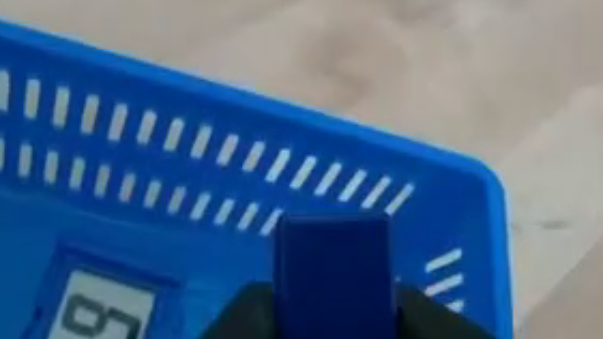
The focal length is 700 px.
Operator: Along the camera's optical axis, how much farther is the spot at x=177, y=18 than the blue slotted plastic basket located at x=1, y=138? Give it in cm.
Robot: The spot at x=177, y=18 sits 6.4 cm further back.
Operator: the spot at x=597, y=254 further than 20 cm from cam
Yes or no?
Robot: yes
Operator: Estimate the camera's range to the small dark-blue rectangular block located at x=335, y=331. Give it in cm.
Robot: It's 9.2 cm away.
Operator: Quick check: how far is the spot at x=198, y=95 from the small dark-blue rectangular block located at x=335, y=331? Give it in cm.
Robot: Somewhere around 8.8 cm.
